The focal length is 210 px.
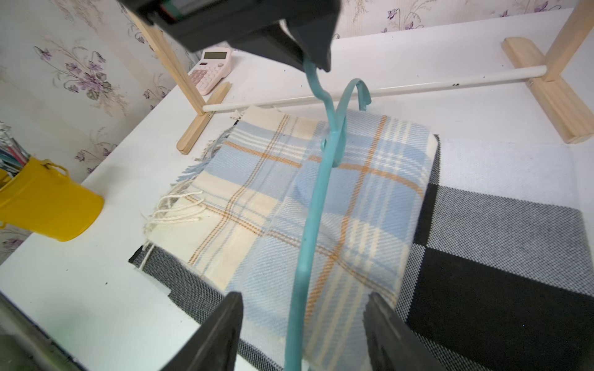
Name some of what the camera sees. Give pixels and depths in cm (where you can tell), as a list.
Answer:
- teal plastic hanger (318, 199)
- folded blue-and-cream plaid scarf (243, 206): 26.9 cm
- white bench (79, 272): 31.6 cm

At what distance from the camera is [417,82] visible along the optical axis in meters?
0.36

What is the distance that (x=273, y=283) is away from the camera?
0.687 ft

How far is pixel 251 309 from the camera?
0.666 feet

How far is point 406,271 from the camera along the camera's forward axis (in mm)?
201

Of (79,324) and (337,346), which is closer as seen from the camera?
(337,346)

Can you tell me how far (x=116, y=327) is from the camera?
0.830 feet

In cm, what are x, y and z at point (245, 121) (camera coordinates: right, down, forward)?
(-9.0, -9.9, 35.2)

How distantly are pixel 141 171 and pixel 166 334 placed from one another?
0.31 metres

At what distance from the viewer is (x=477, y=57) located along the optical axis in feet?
1.19

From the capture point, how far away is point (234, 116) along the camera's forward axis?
0.45 m

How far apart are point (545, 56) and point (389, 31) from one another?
0.935 feet

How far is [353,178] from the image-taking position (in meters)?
0.25

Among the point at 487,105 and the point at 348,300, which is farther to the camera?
the point at 487,105

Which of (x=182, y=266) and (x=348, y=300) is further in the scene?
(x=182, y=266)

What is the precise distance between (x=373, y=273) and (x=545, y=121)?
0.963 feet

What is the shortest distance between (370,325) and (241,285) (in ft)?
0.53

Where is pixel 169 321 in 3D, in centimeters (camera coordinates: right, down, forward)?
(-15.1, 14.8, 24.1)
